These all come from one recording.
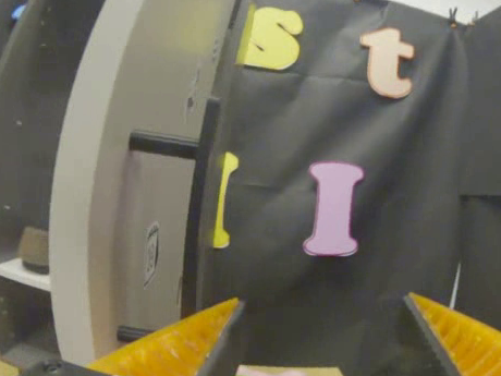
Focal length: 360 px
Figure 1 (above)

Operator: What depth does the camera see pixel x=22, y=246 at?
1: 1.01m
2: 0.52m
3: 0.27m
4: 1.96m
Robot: 2: 0.52m
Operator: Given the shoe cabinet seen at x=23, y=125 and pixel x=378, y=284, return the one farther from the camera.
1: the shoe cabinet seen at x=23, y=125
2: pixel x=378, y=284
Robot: 2: pixel x=378, y=284
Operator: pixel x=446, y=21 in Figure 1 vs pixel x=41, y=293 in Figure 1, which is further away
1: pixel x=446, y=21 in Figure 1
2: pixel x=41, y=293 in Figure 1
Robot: 1: pixel x=446, y=21 in Figure 1
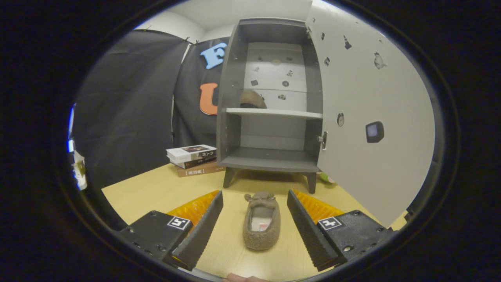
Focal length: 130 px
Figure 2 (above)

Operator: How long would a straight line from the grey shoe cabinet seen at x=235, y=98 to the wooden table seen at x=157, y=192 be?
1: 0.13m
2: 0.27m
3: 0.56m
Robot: 3: 0.56m
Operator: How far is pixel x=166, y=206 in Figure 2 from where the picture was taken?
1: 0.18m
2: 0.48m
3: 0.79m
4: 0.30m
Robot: 4: 0.30m
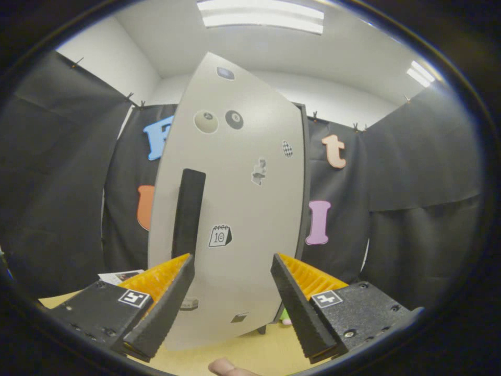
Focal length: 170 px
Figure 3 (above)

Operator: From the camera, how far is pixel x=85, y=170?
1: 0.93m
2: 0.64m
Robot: 2: 0.64m
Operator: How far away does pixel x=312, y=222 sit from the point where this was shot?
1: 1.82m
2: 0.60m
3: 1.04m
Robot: 3: 1.04m
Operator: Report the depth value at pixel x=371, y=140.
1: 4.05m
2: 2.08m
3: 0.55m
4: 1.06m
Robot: 4: 1.06m
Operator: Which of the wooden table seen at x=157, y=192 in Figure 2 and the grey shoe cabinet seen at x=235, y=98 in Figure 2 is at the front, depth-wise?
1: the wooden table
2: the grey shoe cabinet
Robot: 1: the wooden table
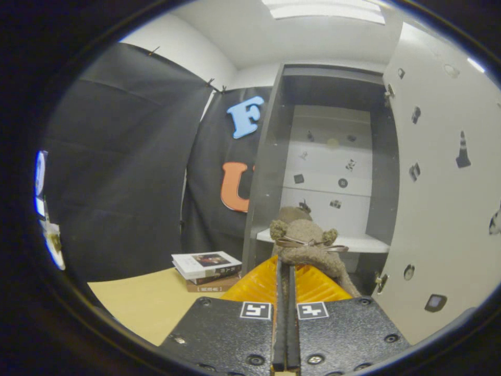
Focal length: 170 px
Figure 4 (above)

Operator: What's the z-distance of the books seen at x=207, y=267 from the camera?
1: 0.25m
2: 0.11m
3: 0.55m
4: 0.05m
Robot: 3: 0.55m
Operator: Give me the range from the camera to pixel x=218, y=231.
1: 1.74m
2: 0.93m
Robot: 2: 0.93m
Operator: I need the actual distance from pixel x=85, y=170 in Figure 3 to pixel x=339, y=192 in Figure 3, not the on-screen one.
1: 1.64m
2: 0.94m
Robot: 1: 1.64m
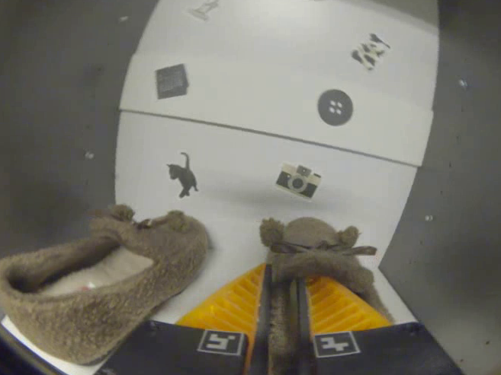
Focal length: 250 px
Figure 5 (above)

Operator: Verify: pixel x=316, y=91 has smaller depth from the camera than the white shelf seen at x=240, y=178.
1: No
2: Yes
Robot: 2: Yes
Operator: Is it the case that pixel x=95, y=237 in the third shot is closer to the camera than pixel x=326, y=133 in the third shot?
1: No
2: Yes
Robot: 2: Yes
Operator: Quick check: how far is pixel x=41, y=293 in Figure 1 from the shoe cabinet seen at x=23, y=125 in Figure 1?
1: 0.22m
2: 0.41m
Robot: 2: 0.41m
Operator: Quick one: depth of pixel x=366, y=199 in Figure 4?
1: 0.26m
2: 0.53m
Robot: 2: 0.53m
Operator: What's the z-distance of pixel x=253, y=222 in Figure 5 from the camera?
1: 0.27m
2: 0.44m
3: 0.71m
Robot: 1: 0.27m
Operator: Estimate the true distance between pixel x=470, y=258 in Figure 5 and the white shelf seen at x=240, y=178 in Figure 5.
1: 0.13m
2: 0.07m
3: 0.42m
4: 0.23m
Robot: 4: 0.23m
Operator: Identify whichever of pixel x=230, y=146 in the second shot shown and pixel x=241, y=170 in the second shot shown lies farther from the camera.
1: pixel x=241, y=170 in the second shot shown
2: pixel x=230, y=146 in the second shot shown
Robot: 1: pixel x=241, y=170 in the second shot shown
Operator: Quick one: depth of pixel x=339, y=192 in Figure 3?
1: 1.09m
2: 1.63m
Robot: 1: 1.09m
